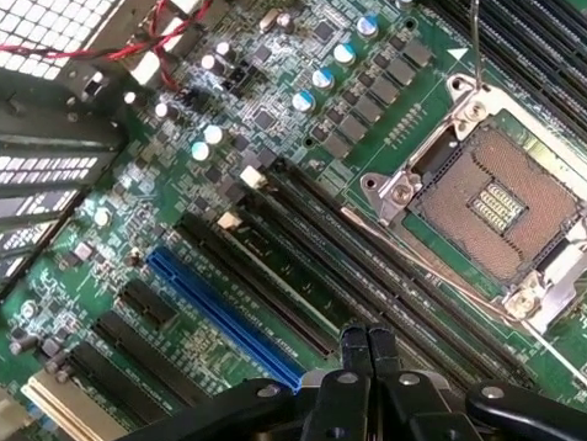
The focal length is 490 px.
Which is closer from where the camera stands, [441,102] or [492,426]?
[492,426]

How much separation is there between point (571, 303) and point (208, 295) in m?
0.155

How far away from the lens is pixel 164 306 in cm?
22.7

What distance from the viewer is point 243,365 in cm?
22.8

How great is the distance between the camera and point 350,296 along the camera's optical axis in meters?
0.215

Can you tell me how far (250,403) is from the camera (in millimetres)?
98

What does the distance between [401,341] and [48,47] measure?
179 millimetres

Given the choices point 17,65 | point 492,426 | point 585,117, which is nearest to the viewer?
point 492,426

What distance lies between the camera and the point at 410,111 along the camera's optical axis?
0.202 m

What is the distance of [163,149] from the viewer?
0.731 feet

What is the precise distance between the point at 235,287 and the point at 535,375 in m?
0.139

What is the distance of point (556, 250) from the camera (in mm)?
198

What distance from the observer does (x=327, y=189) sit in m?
0.213

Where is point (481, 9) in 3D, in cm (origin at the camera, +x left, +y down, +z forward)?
(-7.7, -8.7, 18.9)

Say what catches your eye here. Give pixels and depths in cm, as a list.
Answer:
- open processor socket (497,197): 20.1 cm

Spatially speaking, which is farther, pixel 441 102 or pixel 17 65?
pixel 441 102

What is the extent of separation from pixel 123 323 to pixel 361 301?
111mm

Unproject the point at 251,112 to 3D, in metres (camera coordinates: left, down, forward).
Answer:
(0.018, -0.048, 0.214)
